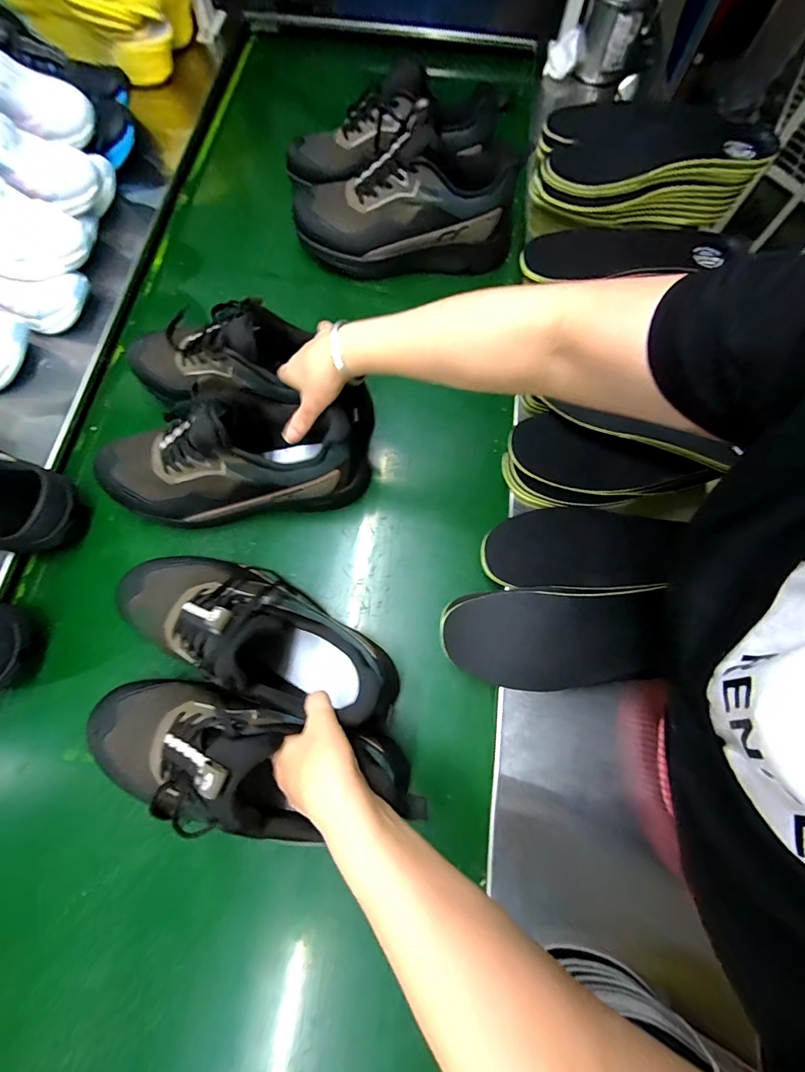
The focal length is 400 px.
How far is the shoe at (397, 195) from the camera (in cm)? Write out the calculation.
Edges: (294, 197), (514, 197)
Actual size across the line of sight: about 30.7 cm
Size in pixels = 514 - 294 = 220 px
Distance = focal length * actual size / size in pixels = 400 * 30.7 / 220 = 55.8 cm
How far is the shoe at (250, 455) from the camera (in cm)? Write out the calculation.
Edges: (93, 471), (371, 433)
Actual size across the line of sight: about 30.2 cm
Size in pixels = sqrt((371 - 93)^2 + (471 - 433)^2) = 281 px
Distance = focal length * actual size / size in pixels = 400 * 30.2 / 281 = 43.0 cm
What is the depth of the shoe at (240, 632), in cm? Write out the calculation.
Edges: (140, 564), (387, 720)
Actual size across the line of sight: about 27.1 cm
Size in pixels = sqrt((387 - 140)^2 + (720 - 564)^2) = 292 px
Distance = focal length * actual size / size in pixels = 400 * 27.1 / 292 = 37.1 cm
